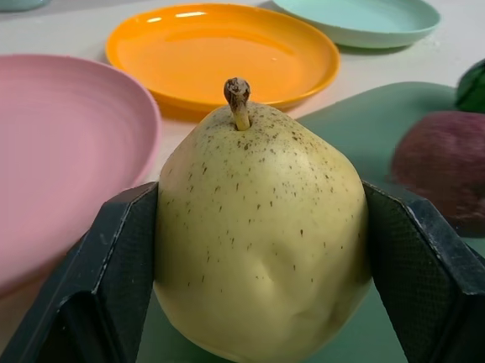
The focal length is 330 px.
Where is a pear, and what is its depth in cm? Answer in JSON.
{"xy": [262, 270], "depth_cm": 7.3}
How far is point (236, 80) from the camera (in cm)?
8.1
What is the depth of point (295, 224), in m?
0.07
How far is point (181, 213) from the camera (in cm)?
8.0
